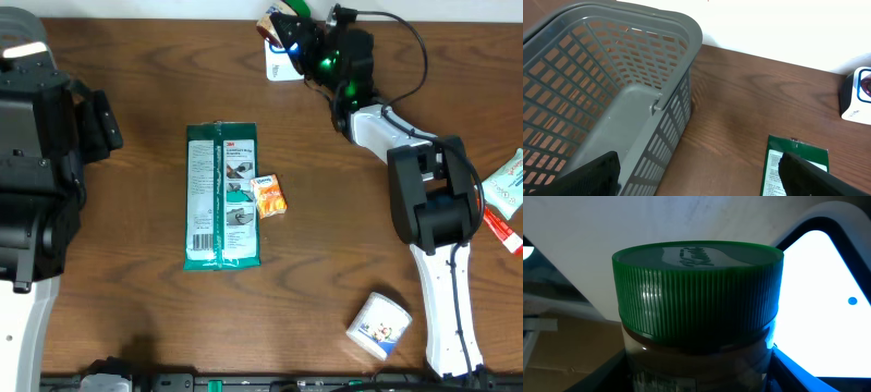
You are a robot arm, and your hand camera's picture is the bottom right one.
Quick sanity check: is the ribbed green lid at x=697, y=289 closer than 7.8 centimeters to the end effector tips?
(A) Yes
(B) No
(A) Yes
